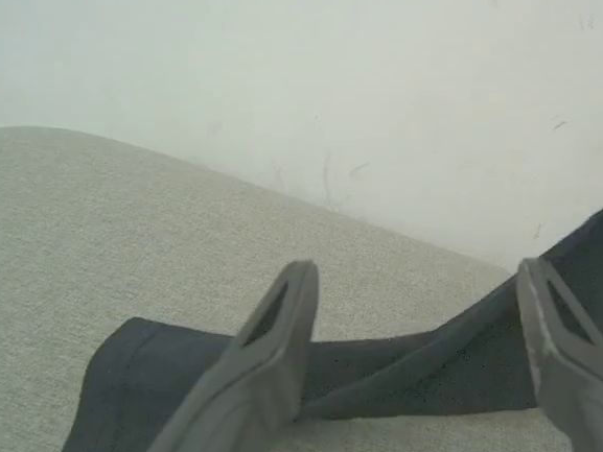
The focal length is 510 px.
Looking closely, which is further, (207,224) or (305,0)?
(305,0)

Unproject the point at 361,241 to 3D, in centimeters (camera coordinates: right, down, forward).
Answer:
(4.9, 1.4, 43.4)

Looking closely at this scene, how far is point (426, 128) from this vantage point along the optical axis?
55.9 centimetres

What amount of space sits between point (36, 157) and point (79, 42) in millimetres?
244

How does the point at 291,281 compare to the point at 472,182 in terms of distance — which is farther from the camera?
the point at 472,182

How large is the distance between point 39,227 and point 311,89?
0.313 metres

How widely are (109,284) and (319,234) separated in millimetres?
160

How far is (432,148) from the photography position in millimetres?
568

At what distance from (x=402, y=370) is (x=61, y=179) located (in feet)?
1.035

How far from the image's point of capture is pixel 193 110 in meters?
0.651

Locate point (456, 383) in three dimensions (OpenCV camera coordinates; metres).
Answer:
(0.081, 0.085, 0.267)

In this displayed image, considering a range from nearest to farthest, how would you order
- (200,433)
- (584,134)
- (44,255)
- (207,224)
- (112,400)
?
(200,433), (112,400), (44,255), (207,224), (584,134)

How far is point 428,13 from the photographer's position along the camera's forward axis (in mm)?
504

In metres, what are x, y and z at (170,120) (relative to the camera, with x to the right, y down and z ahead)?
(-0.152, -0.126, 0.669)

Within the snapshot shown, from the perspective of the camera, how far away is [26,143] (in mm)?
506

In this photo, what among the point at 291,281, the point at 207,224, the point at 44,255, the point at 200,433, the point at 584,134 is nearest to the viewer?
the point at 200,433

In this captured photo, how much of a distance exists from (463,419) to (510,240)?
358mm

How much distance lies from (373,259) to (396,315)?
0.073 m

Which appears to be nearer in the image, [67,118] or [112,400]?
[112,400]

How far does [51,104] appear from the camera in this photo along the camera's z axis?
71.8cm

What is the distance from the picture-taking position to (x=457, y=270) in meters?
0.422

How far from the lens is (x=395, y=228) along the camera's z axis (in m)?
0.628

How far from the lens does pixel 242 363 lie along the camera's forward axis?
8.4cm
